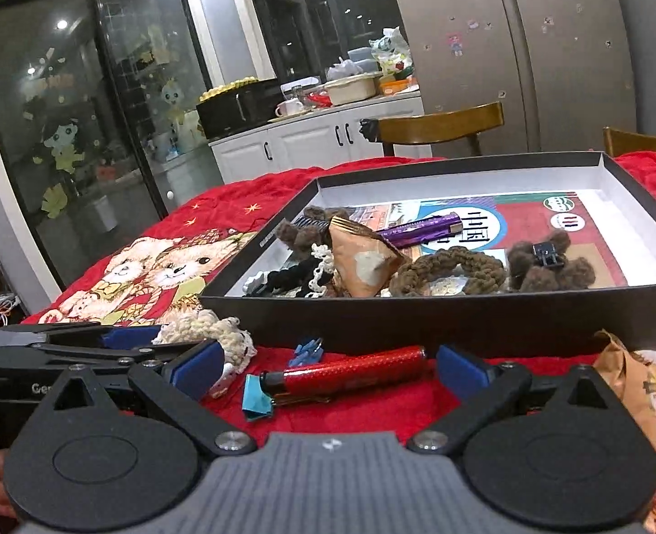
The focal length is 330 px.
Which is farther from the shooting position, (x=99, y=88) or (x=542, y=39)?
(x=99, y=88)

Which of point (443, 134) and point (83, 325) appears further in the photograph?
point (443, 134)

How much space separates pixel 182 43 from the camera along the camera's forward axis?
1.867 metres

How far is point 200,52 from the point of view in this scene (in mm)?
2004

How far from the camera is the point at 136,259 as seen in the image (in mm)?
455

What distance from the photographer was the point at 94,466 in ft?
0.135

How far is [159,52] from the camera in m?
1.702

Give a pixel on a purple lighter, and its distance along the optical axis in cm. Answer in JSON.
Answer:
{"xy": [423, 229], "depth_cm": 26.1}

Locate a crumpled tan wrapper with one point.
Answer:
(628,377)

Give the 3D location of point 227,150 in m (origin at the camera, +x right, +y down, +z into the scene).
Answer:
(-0.641, -0.741, 2.005)

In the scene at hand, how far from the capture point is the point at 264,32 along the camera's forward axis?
195.9cm

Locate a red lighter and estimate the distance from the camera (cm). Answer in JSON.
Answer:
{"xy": [345, 374], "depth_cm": 15.6}

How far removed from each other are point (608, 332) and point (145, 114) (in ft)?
7.242

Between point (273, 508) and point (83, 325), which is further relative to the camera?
point (83, 325)

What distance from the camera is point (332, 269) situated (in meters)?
0.224

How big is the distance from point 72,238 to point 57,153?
43.8 cm

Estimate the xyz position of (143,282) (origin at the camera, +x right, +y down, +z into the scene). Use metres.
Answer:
(-0.228, 0.020, 0.376)

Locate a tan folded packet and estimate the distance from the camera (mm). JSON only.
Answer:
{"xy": [364, 263], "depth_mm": 212}

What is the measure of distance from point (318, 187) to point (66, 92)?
174.2cm

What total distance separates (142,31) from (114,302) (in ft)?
7.078

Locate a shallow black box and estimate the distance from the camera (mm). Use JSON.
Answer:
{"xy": [450, 317], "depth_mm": 149}

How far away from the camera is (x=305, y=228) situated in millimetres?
274
